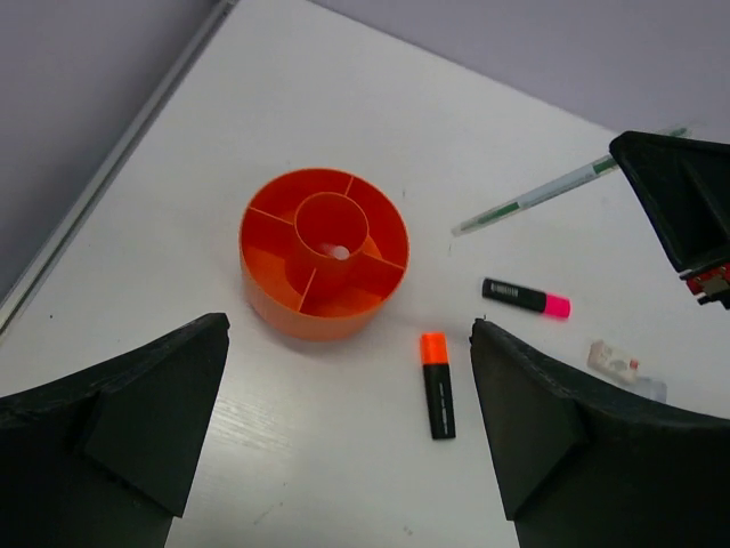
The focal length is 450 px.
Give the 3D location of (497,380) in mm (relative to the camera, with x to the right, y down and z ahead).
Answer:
(35, 27, 118)

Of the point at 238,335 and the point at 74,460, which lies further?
the point at 238,335

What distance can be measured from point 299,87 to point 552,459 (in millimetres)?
577

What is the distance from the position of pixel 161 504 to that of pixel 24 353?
1.232 ft

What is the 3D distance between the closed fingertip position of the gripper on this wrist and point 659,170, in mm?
190

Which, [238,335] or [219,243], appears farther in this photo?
[219,243]

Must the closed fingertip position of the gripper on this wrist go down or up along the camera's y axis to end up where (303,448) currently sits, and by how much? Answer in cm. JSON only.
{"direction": "down", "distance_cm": 13.8}

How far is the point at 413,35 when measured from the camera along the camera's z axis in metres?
0.64

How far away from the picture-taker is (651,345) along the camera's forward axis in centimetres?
54.2

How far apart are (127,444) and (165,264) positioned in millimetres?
389

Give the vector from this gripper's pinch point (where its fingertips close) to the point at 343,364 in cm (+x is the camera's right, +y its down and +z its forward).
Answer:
(-1.5, 6.9, 29.6)

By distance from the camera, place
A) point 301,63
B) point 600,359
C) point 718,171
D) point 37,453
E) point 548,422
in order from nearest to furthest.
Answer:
point 37,453 → point 548,422 → point 718,171 → point 600,359 → point 301,63

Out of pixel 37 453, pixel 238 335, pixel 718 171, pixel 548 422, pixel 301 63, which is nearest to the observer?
pixel 37 453

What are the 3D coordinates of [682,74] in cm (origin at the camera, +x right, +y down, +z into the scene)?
(41.7, -26.7, 58.2)

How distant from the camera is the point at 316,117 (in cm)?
56.2

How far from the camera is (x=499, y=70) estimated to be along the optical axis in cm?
65.2

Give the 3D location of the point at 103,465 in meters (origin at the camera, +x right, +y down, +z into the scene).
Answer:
(-0.048, 0.034, 0.080)

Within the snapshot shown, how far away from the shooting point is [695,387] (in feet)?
1.74

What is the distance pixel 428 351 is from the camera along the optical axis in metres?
0.46

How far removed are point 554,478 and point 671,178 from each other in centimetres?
20.5

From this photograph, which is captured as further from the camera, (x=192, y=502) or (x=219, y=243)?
(x=219, y=243)

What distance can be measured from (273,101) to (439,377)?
38.6cm

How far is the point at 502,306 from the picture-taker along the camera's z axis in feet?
1.69

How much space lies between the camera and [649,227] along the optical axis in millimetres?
621

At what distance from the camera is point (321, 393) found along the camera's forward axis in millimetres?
429

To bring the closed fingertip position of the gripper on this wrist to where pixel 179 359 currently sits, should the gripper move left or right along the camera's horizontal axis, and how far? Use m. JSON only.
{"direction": "left", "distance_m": 0.041}

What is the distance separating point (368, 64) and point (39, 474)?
64.5cm
